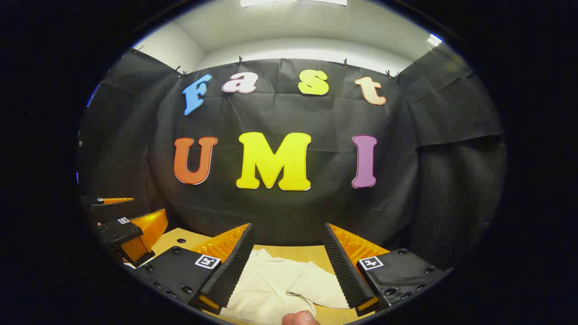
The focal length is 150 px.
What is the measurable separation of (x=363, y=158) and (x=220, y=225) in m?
0.86

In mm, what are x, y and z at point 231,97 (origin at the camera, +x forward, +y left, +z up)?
(726, 349, 467)

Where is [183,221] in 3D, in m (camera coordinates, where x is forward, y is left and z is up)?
(0.654, 0.657, -0.385)

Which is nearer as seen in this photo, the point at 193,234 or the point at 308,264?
the point at 308,264

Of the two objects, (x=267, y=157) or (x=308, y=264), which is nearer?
(x=308, y=264)

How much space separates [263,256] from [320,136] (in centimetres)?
70.6

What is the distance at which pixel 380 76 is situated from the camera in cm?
76.9

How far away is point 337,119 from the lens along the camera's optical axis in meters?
0.73

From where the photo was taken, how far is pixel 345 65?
2.561 feet

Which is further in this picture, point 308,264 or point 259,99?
point 259,99

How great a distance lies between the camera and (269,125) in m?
0.72

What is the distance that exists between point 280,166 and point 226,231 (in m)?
0.50

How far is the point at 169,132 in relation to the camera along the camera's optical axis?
694mm

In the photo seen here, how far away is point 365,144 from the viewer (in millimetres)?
700

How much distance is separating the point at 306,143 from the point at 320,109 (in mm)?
251

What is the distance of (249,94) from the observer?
0.73 metres

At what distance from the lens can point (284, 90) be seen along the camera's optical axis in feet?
2.46

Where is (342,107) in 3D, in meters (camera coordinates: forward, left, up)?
(0.738, -0.304, 0.387)

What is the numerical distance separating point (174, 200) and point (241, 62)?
1167mm

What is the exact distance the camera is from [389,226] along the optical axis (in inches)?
26.06

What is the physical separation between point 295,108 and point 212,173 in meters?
0.59
